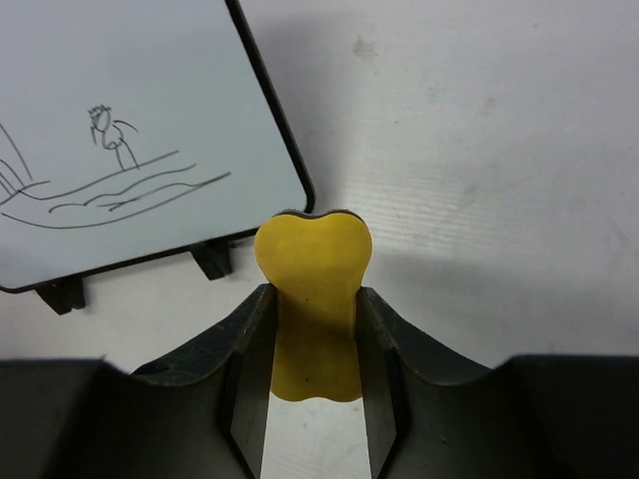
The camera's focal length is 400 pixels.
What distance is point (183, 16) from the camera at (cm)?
19.9 cm
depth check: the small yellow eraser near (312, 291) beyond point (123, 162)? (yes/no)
no
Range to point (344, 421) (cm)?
26.9 cm
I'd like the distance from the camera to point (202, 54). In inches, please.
8.2 in
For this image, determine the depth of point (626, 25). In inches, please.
8.8 in
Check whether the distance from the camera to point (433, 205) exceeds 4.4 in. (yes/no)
yes
